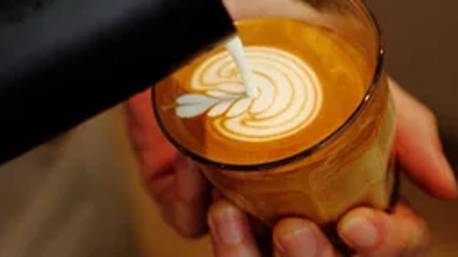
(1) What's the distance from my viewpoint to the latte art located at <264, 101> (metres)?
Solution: 0.48
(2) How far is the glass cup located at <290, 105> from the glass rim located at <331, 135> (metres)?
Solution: 0.04
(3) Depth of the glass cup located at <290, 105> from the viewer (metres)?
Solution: 0.48
